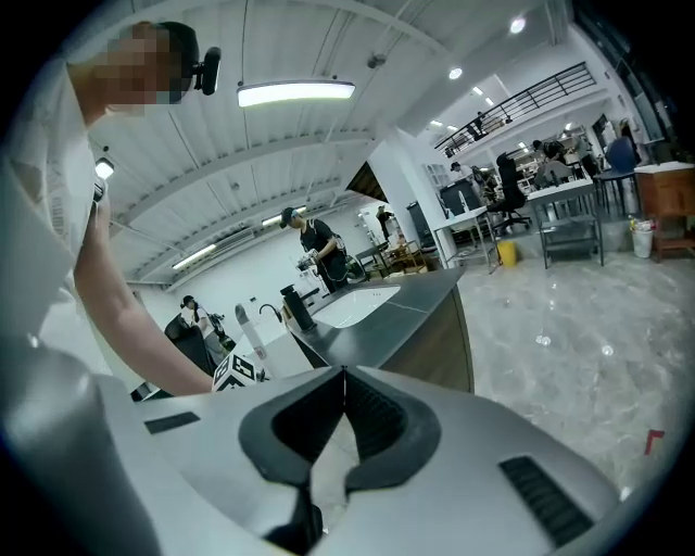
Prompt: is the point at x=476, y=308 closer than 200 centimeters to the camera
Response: yes

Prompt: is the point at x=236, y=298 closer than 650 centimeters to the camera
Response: yes

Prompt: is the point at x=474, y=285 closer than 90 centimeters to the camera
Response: no

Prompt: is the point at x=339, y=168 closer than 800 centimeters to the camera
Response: yes

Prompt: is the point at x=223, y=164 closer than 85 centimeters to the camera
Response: no

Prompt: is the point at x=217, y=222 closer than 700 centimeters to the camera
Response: yes

